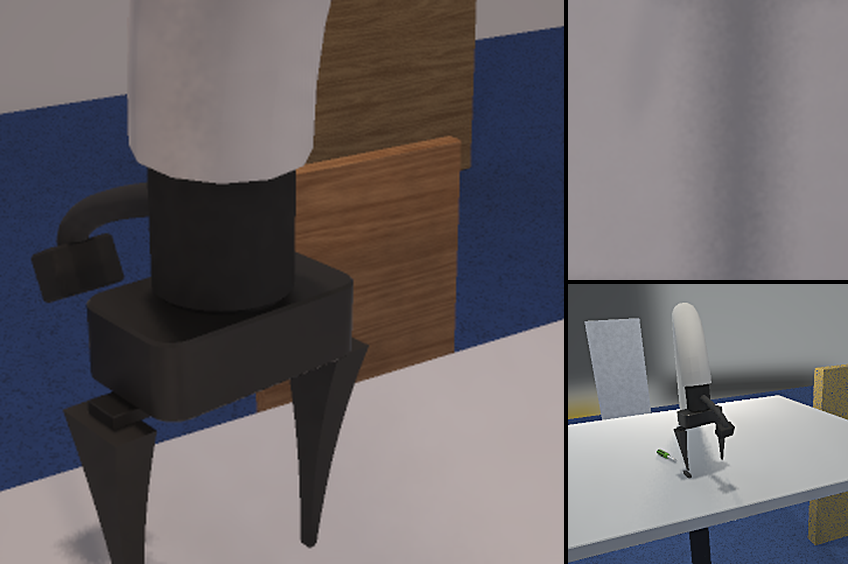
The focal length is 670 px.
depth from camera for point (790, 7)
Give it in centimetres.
12.6 centimeters

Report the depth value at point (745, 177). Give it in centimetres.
14.0 centimeters

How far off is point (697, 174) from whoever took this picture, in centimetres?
14.1 centimeters

